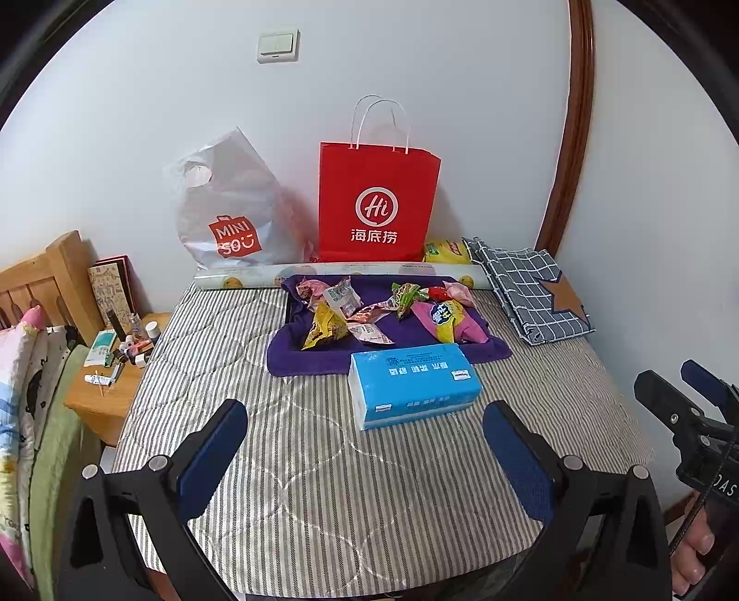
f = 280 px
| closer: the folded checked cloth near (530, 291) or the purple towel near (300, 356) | the purple towel |
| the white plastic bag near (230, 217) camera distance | 0.454 m |
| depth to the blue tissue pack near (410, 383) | 0.329 m |
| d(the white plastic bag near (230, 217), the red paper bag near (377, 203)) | 0.283 m |
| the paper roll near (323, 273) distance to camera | 0.540 m |
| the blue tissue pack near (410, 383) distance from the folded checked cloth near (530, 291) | 0.447 m |
